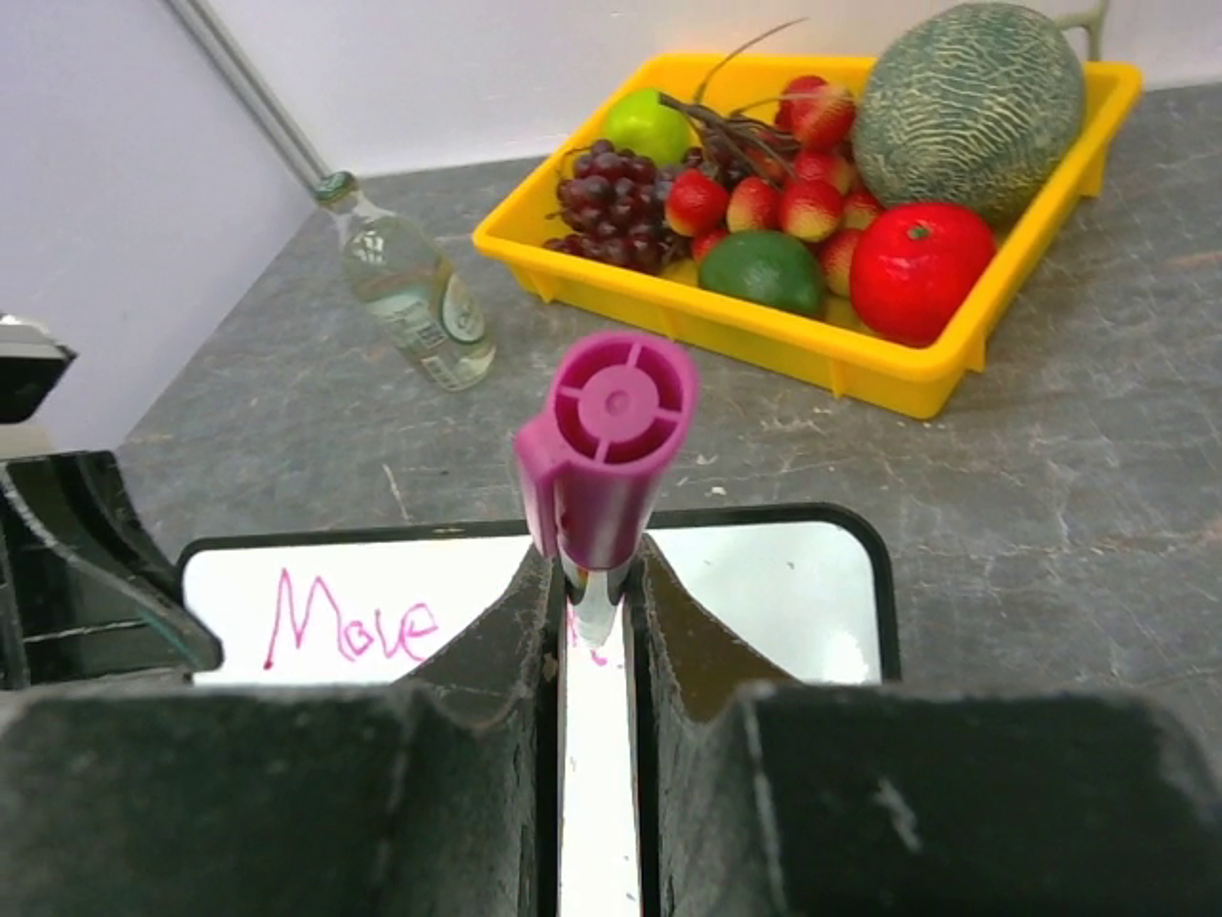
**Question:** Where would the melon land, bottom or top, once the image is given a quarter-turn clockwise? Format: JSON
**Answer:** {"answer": "bottom"}

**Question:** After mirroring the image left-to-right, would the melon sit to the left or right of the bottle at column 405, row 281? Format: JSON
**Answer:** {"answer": "left"}

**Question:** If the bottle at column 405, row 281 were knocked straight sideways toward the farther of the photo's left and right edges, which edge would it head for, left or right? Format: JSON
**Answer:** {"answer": "right"}

